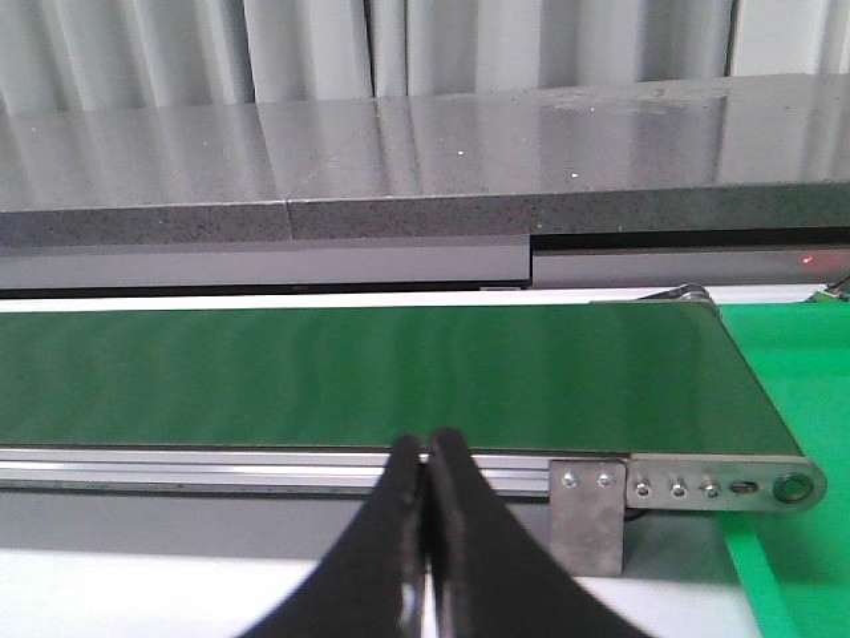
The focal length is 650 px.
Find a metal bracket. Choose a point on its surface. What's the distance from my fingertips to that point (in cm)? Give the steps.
Where the fingertips would meet: at (433, 482), depth ≈ 11.7 cm
Metal bracket: at (586, 485), depth ≈ 28.8 cm
Forward = object depth − fingertip depth = 28.8 − 11.7 = 17.1 cm
Right of the fingertips ≈ 6.8 cm
Down from the fingertips ≈ 4.8 cm
Total distance = √(forward² + right² + down²) = √(17.1² + 6.8² + 4.8²) = 19.0 cm
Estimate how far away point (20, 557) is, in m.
0.352
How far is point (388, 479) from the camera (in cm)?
9.5
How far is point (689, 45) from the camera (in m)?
1.075
